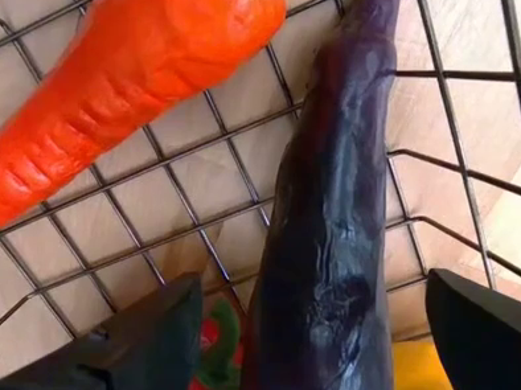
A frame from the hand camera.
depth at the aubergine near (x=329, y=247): 11.3cm.
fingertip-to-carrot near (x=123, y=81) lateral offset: 4.9cm to the left.
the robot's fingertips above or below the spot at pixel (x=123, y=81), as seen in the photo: Below.
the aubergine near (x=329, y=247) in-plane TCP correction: 0.5cm to the right, 1.0cm up.
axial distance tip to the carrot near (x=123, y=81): 2.2cm.
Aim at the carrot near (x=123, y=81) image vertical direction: Up.
